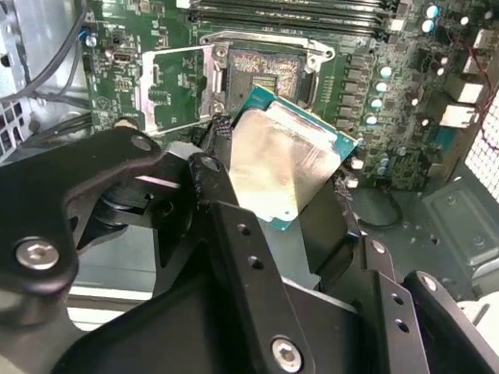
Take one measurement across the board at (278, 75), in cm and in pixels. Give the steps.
Physical size: about 28.5 cm
Edges: (87, 75), (448, 75)
Size in the image = 448 - 87 = 361 px
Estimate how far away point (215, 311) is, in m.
0.072
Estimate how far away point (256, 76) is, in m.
0.298
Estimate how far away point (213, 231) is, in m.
0.085
